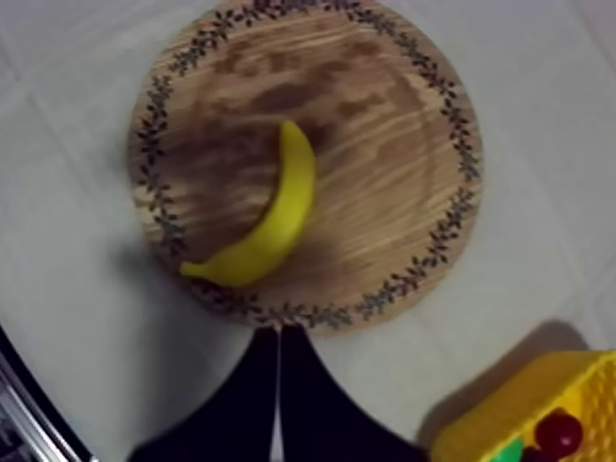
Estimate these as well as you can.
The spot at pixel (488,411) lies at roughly 37.1 centimeters from the camera.
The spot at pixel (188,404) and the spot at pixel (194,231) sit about 14.5 centimeters from each other.
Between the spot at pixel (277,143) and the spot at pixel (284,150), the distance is 2.9 centimeters.
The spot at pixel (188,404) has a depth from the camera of 37.2 centimeters.
